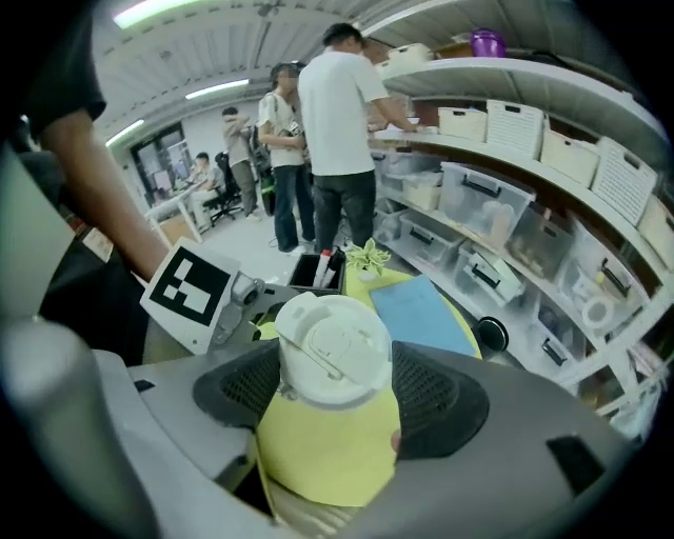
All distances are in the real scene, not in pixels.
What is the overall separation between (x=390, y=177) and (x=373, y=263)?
3.234 ft

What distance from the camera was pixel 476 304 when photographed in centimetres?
80.3

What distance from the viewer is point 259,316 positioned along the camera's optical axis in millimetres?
174

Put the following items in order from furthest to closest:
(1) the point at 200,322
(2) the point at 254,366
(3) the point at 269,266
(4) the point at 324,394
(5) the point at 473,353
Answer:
1. (3) the point at 269,266
2. (5) the point at 473,353
3. (1) the point at 200,322
4. (4) the point at 324,394
5. (2) the point at 254,366

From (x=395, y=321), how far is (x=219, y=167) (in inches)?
128.10

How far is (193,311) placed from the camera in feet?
0.338

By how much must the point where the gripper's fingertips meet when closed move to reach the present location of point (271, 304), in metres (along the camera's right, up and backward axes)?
(-0.072, 0.006, -0.073)

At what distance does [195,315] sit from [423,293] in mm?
403

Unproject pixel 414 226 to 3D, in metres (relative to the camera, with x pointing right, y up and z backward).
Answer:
(0.519, 0.260, -0.996)

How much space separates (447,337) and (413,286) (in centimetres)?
13.8

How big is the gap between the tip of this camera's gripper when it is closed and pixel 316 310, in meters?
0.023

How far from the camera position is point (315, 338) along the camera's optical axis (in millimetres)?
100

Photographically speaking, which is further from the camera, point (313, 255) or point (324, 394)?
point (313, 255)

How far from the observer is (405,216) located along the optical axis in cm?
106.3

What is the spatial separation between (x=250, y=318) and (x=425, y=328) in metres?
0.315

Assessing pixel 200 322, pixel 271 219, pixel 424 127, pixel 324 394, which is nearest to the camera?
pixel 324 394

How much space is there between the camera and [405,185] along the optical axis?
0.898 metres

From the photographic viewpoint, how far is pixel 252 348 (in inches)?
2.73

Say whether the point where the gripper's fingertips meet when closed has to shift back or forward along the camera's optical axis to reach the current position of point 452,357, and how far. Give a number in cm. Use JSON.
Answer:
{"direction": "back", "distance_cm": 5.0}

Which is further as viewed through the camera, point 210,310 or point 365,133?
point 365,133

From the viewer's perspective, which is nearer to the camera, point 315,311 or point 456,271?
point 315,311

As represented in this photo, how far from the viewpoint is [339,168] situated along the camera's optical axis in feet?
2.454

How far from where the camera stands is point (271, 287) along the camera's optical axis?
0.625 ft

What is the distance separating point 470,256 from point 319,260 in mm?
916

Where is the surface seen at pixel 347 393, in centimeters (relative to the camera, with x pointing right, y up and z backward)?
(0.6, -8.1, -8.5)

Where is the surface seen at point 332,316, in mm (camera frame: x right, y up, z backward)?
(-4, -36, -111)

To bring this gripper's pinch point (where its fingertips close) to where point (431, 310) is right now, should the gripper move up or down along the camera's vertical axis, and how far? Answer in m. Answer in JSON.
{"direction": "down", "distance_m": 0.045}
